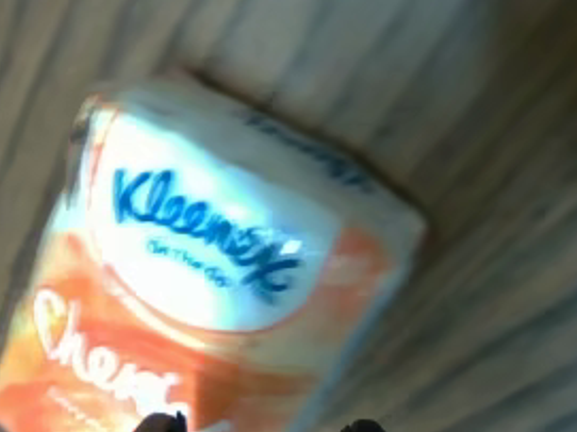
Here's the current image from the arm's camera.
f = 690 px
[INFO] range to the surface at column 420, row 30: 10.4 cm
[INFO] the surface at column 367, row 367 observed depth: 12.9 cm
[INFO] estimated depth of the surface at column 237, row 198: 9.4 cm
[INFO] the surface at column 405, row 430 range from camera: 13.1 cm
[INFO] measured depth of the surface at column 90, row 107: 10.1 cm
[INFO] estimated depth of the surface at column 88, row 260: 10.5 cm
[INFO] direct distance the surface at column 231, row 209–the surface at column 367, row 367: 5.0 cm
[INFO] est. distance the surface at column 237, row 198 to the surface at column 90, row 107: 2.7 cm
